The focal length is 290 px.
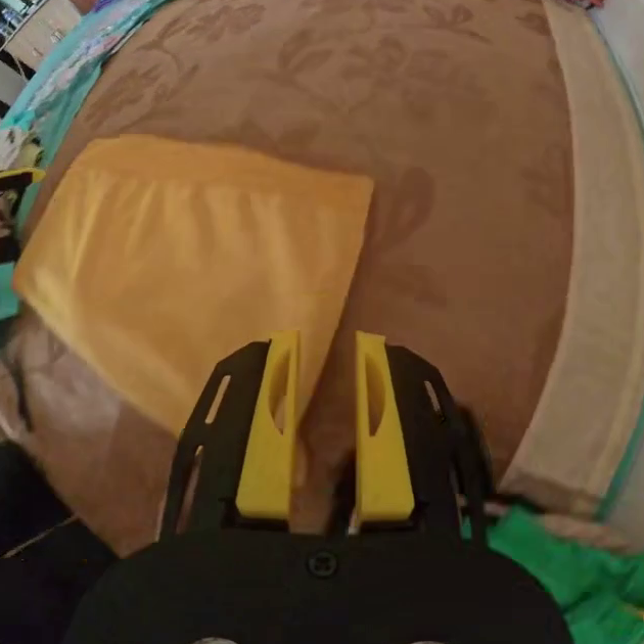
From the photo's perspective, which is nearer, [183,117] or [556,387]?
[556,387]

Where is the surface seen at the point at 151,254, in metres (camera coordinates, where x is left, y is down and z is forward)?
(0.226, -0.093, 0.337)

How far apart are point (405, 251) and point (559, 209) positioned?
0.206 m

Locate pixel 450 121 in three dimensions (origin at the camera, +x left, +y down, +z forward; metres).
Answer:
(-0.163, -0.258, 0.296)

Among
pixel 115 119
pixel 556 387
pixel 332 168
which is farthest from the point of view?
pixel 115 119

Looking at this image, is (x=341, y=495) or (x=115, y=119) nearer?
(x=341, y=495)

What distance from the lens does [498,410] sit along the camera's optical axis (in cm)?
24.1

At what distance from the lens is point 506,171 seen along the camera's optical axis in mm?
274

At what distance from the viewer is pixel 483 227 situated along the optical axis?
0.271 metres

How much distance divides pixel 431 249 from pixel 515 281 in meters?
0.095

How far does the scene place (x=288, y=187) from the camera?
314mm

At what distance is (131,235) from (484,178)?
46.4 centimetres

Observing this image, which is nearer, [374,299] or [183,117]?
[374,299]

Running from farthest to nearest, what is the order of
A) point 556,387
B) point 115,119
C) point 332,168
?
1. point 115,119
2. point 332,168
3. point 556,387

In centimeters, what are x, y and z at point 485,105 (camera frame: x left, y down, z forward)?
(-22.1, -29.7, 29.0)

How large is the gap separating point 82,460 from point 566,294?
68.5cm

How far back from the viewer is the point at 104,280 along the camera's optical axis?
34.4 cm

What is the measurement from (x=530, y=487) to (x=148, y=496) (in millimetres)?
460

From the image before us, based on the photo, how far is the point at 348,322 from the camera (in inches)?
11.16

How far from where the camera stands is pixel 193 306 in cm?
31.5

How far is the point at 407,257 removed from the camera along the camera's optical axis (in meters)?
0.282

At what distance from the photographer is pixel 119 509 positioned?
0.957 ft
